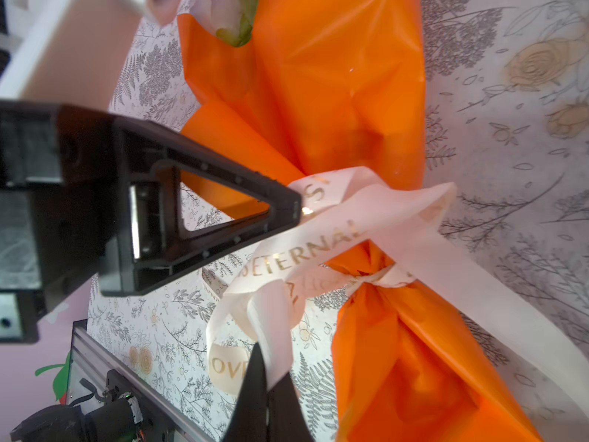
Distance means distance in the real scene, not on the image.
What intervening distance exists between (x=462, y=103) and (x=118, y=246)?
23.4 cm

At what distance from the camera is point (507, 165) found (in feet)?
0.588

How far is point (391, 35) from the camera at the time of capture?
14.1cm

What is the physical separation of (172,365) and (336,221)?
0.359 meters

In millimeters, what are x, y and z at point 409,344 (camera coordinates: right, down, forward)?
(66, 68, 155)

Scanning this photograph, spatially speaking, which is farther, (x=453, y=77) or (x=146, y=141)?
(x=453, y=77)

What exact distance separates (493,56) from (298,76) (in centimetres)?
13.8

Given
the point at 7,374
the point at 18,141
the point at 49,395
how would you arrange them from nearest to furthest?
1. the point at 18,141
2. the point at 7,374
3. the point at 49,395

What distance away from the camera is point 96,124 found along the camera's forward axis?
0.237 feet

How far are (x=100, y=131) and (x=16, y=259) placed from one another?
42 millimetres

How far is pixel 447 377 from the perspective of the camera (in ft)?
0.500

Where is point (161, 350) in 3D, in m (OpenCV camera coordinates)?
(-0.204, 0.184, 0.362)

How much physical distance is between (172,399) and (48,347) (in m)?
0.408

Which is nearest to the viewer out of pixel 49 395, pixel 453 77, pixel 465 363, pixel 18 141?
pixel 18 141

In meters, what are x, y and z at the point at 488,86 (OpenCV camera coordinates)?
(0.134, -0.087, 0.187)

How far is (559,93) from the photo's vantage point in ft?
0.556

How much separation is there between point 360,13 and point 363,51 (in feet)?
0.058

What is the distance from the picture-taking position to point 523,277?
6.79 inches

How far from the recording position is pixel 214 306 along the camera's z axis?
30.9 cm

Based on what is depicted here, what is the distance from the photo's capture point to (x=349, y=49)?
15.1cm

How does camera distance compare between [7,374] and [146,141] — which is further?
[7,374]

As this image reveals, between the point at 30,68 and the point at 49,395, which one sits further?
the point at 49,395

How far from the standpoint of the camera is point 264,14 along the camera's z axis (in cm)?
16.9
